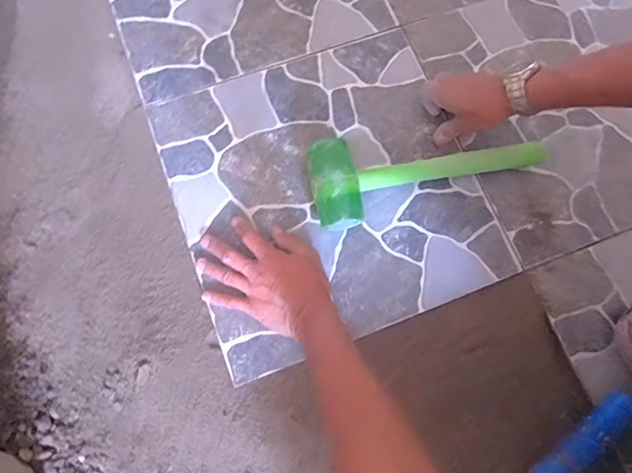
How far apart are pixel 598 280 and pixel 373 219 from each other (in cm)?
31.3

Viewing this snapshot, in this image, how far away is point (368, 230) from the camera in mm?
570

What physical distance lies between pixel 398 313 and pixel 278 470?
236 mm

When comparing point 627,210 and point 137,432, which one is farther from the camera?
point 627,210

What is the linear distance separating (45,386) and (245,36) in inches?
21.35

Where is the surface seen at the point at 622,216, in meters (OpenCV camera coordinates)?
(0.430, -0.028, 0.602)

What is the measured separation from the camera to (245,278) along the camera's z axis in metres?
0.522

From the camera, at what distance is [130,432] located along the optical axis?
517 millimetres

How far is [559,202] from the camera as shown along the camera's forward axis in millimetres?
591

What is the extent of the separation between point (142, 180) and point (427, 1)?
0.508m

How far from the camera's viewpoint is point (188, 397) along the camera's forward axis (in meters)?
0.520

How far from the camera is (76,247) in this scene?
21.59 inches

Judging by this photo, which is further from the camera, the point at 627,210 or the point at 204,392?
the point at 627,210

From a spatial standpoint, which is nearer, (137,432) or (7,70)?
(137,432)

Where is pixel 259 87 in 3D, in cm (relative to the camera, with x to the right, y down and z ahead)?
(-8.2, -21.6, 60.5)

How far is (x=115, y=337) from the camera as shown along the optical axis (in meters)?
0.521

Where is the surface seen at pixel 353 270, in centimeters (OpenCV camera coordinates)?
(4.9, 4.4, 56.0)

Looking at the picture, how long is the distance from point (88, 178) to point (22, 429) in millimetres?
319

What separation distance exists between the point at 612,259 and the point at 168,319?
0.636m

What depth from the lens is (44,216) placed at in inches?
22.08

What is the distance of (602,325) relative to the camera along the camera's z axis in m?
0.561
